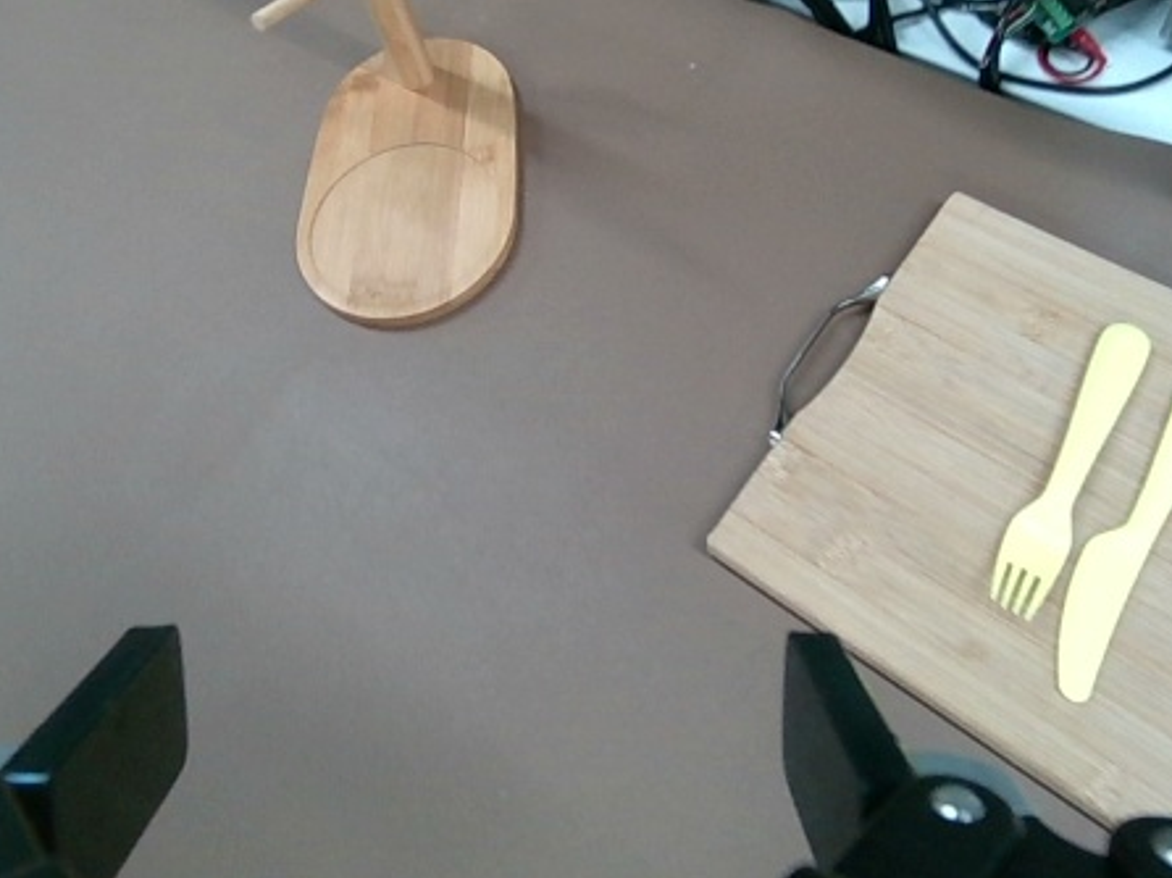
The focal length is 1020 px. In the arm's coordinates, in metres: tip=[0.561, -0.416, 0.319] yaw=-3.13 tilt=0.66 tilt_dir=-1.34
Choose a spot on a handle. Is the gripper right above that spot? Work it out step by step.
Handle: pixel (1120, 356)
Going straight down, the gripper lands at: (656, 832)
Offset right in the picture: about 0.237 m
Offset up in the picture: about 0.192 m
Picture right, in the arm's axes = (cos(yaw), sin(yaw)) = (cos(-3.13), sin(-3.13)) = (-1.000, -0.012)
Picture up, in the arm's axes = (-sin(yaw), cos(yaw)) = (0.012, -1.000)
Move = offset right * picture right + offset up * picture up = 0.237 * (-1.000, -0.012) + 0.192 * (0.012, -1.000) = (-0.235, -0.195) m
Goal = tip + move = (0.561, -0.416) + (-0.235, -0.195) = (0.326, -0.611) m
Distance to move = sqrt((-0.235)^2 + (-0.195)^2) = 0.305 m
Lined up (within 0.02 m)? 0.305 >= 0.02, so no
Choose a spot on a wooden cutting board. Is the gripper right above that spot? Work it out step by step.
Wooden cutting board: pixel (868, 521)
Going straight down, the gripper lands at: (656, 832)
Offset right in the picture: about 0.109 m
Offset up in the picture: about 0.125 m
Picture right, in the arm's axes = (cos(yaw), sin(yaw)) = (cos(-3.13), sin(-3.13)) = (-1.000, -0.012)
Picture up, in the arm's axes = (-sin(yaw), cos(yaw)) = (0.012, -1.000)
Move = offset right * picture right + offset up * picture up = 0.109 * (-1.000, -0.012) + 0.125 * (0.012, -1.000) = (-0.107, -0.126) m
Goal = tip + move = (0.561, -0.416) + (-0.107, -0.126) = (0.454, -0.542) m
Distance to move = sqrt((-0.107)^2 + (-0.126)^2) = 0.165 m
Lined up (within 0.02 m)? 0.165 >= 0.02, so no
